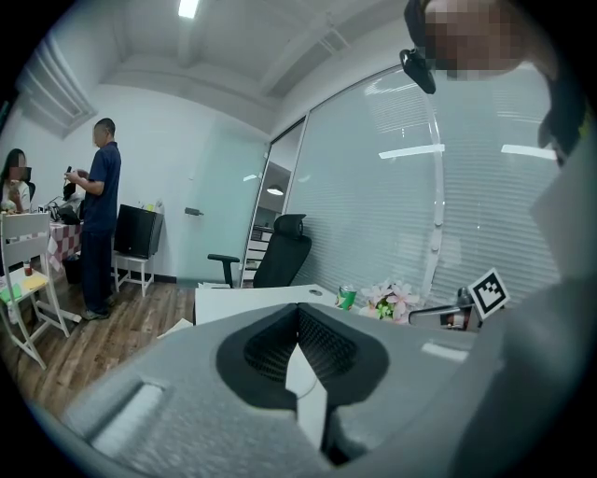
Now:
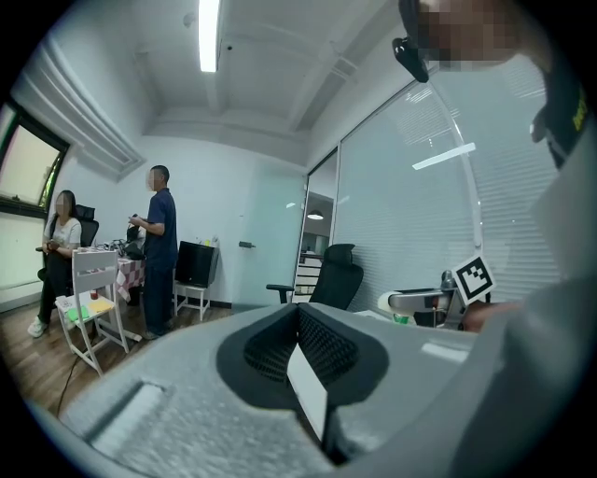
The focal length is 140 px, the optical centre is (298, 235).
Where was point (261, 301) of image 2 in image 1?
[206, 274]
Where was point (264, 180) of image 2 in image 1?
[221, 142]
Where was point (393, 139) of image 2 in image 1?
[363, 114]
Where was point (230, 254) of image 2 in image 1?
[175, 221]
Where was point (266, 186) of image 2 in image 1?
[222, 148]
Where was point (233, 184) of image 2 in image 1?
[186, 143]
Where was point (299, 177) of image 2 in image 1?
[261, 144]
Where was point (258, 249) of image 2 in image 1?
[206, 218]
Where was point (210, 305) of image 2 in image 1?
[154, 280]
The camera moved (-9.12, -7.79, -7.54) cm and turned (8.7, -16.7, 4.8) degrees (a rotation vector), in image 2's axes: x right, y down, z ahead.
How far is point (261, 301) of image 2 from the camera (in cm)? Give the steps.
Match in image 1: (206, 274)
Lens distortion: too large to triangulate
Estimated depth ~ 199.1 cm
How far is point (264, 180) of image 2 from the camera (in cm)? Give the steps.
Match in image 1: (221, 142)
Lens distortion: too large to triangulate
Estimated depth ~ 208.4 cm
